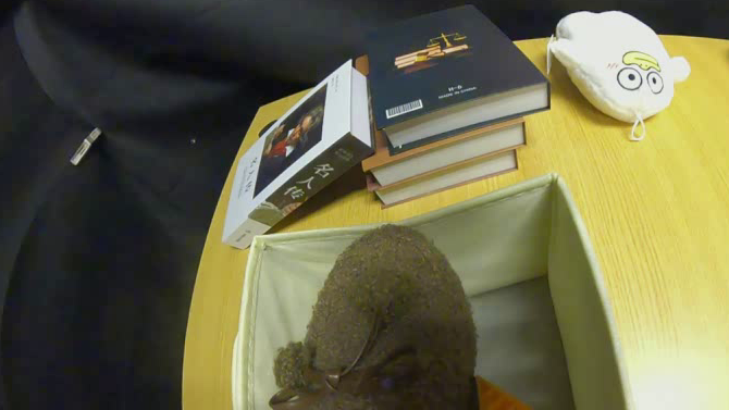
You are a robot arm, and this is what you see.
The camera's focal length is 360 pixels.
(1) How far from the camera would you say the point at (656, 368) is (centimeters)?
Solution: Depth: 19.5 centimeters.
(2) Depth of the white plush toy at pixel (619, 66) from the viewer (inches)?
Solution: Its depth is about 11.8 inches.
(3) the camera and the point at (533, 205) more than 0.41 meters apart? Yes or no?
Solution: No
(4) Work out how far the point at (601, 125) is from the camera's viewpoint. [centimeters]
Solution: Looks like 36.7 centimeters.
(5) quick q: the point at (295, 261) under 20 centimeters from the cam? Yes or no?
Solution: No
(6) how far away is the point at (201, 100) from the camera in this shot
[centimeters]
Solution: Estimated at 71.8 centimeters.
